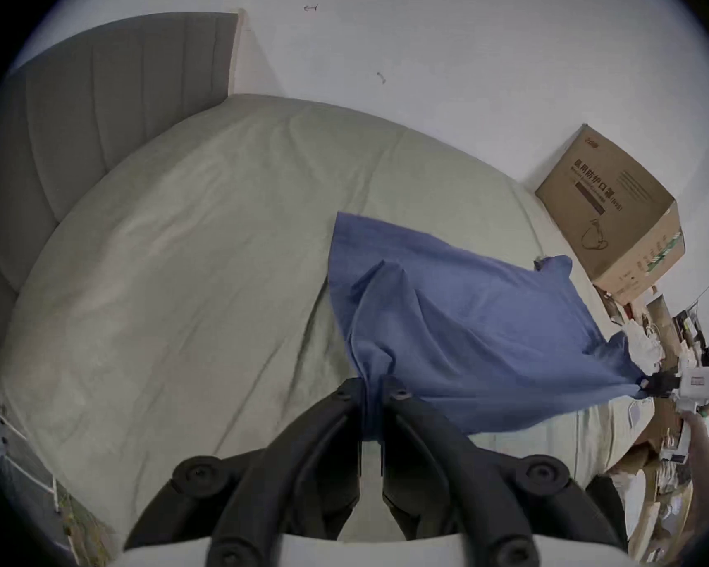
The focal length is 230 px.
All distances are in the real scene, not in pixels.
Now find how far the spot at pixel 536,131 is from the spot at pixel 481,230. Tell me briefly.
Best guess: 31.9 inches.

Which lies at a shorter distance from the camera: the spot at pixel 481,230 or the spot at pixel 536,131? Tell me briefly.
the spot at pixel 481,230

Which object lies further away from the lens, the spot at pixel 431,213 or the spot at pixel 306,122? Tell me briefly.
the spot at pixel 306,122

